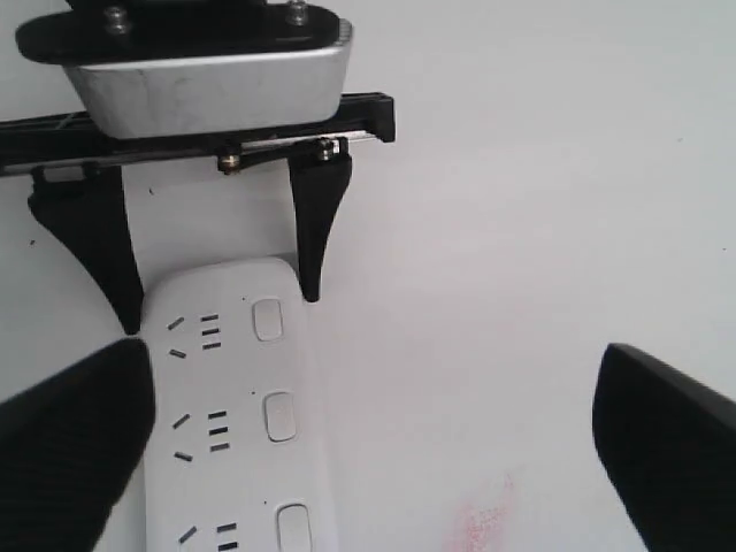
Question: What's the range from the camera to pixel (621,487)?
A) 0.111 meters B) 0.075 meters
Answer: A

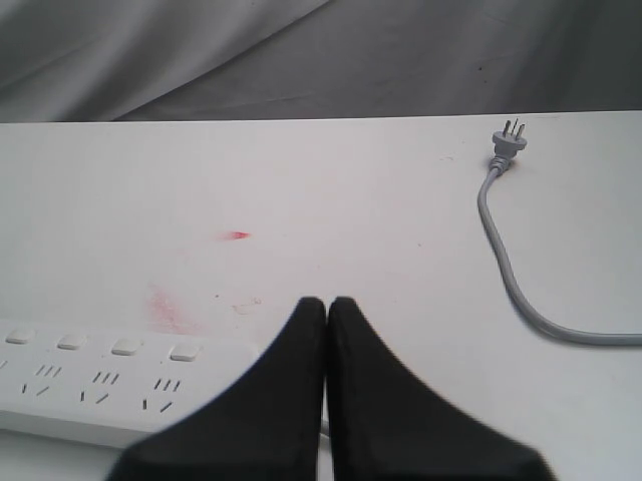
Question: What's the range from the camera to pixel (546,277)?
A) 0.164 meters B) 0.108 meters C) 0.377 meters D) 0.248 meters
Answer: C

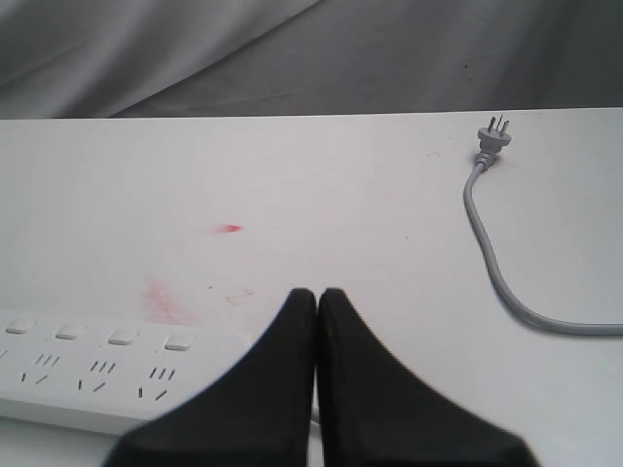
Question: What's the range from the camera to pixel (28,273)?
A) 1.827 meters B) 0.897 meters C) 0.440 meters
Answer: C

